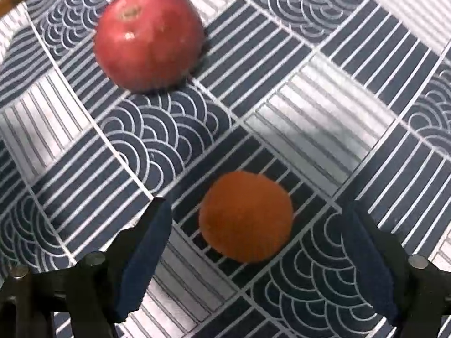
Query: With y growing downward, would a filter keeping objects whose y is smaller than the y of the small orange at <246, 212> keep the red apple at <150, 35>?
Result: yes
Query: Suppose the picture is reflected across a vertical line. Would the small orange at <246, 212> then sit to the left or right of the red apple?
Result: left
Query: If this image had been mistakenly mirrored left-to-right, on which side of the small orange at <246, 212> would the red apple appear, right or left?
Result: right
